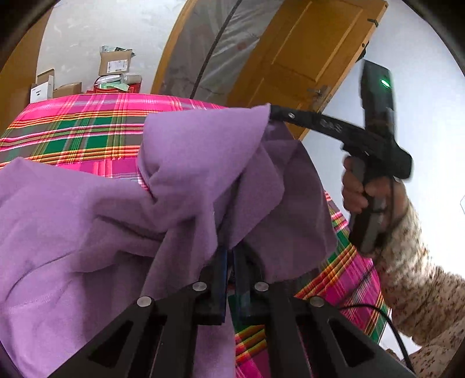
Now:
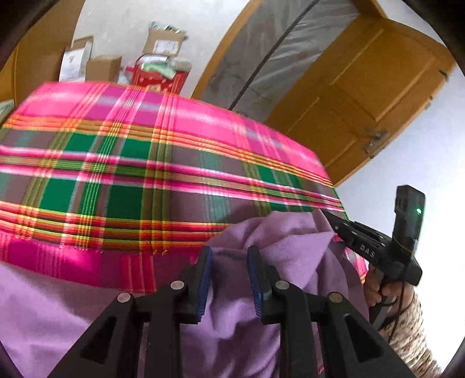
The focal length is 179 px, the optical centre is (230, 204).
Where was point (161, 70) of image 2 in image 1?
[116, 86]
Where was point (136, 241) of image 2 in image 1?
[103, 155]
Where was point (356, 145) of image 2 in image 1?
[303, 107]
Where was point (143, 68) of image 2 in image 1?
[101, 88]
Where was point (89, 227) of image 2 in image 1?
[74, 154]
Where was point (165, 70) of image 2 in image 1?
[119, 85]
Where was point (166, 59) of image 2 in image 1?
[119, 76]
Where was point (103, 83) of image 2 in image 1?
[75, 95]
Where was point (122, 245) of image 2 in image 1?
[94, 158]
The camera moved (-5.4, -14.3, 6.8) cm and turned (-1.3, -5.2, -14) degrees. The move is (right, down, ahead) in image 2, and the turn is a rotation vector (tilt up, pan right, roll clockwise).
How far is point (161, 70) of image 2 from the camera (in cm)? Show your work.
Match in image 1: (116, 86)
Lens distortion: too large to triangulate
Depth by eye ≈ 62.1 cm
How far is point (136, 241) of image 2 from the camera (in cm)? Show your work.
Match in image 1: (103, 155)
Lens distortion: too large to triangulate
Depth by eye ≈ 13.9 cm
